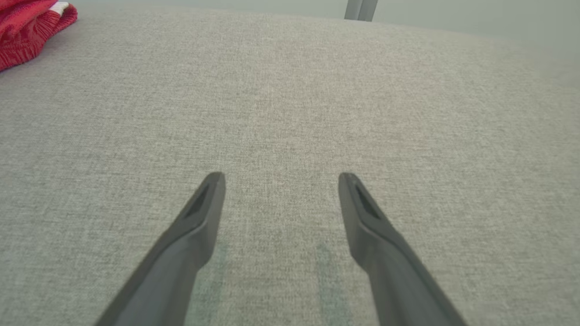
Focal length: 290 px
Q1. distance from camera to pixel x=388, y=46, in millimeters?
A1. 287mm.

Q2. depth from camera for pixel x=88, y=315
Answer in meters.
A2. 0.103m.

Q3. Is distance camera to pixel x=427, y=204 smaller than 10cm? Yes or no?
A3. No.

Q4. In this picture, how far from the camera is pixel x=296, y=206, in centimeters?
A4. 14.4cm.

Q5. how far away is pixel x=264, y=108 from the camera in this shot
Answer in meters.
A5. 0.192m.

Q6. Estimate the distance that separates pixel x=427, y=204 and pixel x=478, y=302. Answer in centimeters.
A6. 5.0cm.

